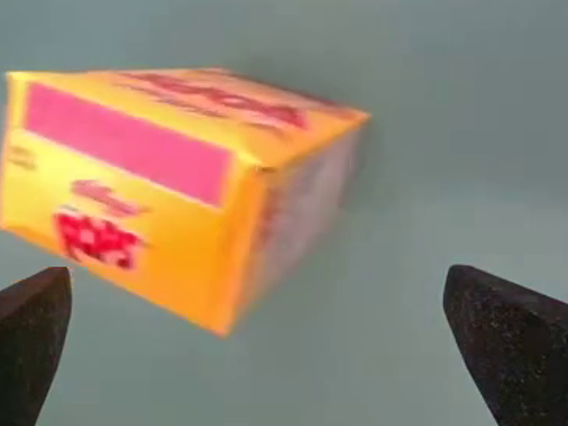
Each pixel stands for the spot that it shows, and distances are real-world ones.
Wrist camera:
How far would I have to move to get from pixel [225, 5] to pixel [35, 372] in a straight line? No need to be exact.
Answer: About 7 in.
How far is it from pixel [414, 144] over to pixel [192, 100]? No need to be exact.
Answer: About 4 in.
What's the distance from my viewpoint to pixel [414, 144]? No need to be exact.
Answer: About 9 in.
